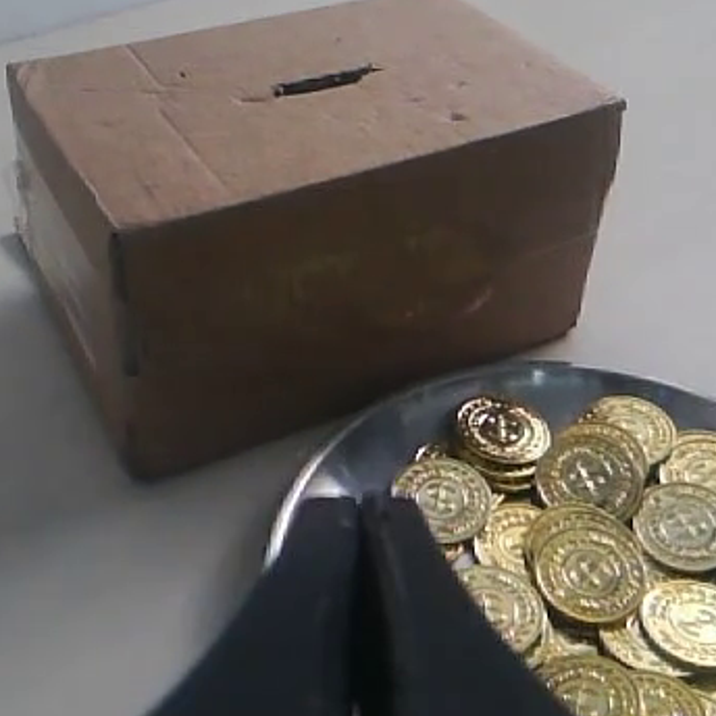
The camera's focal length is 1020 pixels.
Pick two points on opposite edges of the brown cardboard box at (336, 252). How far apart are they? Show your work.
True size ≈ 16.4 cm
Edge pixels: (293, 15), (364, 402)
Apparent size = √((364 - 293)² + (402 - 15)²) = 393 px
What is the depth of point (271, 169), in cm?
33.0
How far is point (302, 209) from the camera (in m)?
0.327
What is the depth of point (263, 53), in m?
0.405
